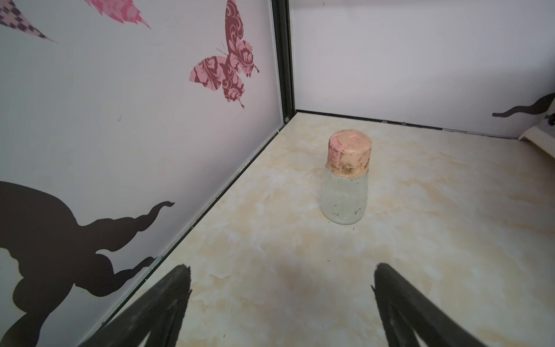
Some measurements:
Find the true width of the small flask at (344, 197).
0.049 m.
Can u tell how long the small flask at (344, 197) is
0.114 m.
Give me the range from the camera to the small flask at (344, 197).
0.231 m.
